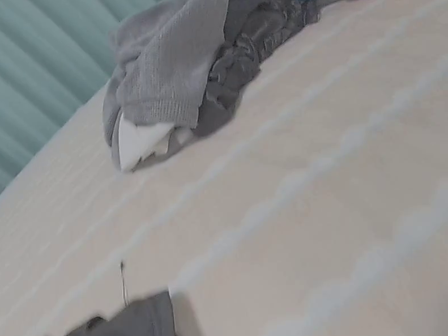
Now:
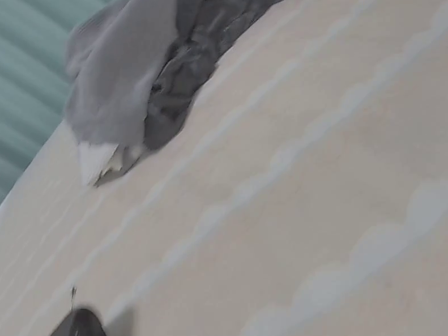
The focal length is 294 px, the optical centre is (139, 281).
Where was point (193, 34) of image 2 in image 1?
[238, 39]
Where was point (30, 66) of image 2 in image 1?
[30, 72]
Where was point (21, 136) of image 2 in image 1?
[12, 141]
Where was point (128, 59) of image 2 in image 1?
[186, 49]
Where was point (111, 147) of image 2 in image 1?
[165, 126]
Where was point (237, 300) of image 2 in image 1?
[344, 243]
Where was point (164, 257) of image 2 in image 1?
[246, 219]
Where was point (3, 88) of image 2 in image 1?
[0, 91]
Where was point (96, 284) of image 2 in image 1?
[154, 257]
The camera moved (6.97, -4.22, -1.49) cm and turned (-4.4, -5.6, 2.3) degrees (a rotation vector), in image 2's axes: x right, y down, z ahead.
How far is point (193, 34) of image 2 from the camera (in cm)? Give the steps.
Same point in image 1: (238, 39)
Lens distortion: too large to triangulate
Estimated depth ≈ 25.4 cm
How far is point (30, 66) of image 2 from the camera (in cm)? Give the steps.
Same point in image 1: (30, 72)
Lens distortion: too large to triangulate
Estimated depth ≈ 116.9 cm
